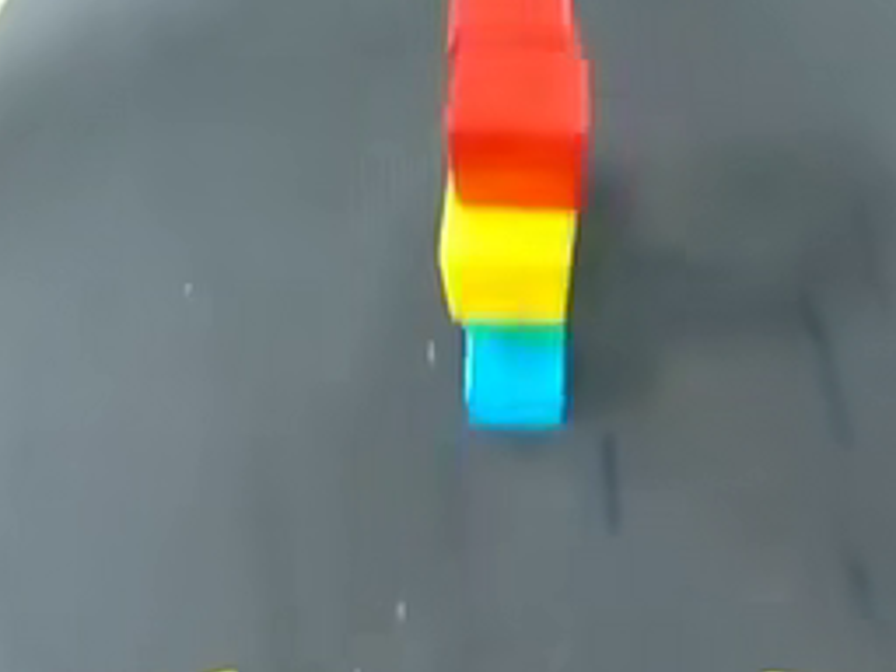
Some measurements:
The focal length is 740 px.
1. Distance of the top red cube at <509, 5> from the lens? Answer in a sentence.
The scene depth at the top red cube at <509, 5> is 0.160 meters.
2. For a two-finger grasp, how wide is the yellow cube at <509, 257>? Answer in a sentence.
The width across the yellow cube at <509, 257> works out to 0.030 meters.
